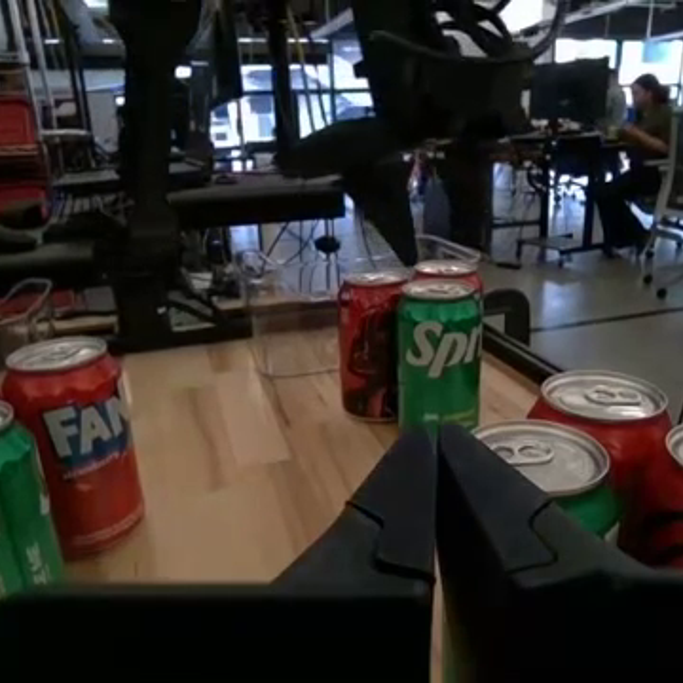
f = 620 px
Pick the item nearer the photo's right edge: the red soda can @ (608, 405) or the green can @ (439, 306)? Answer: the red soda can
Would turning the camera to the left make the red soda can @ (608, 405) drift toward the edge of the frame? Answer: yes
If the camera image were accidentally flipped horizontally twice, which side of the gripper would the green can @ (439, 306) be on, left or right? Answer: right
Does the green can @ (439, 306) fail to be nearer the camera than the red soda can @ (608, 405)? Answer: yes
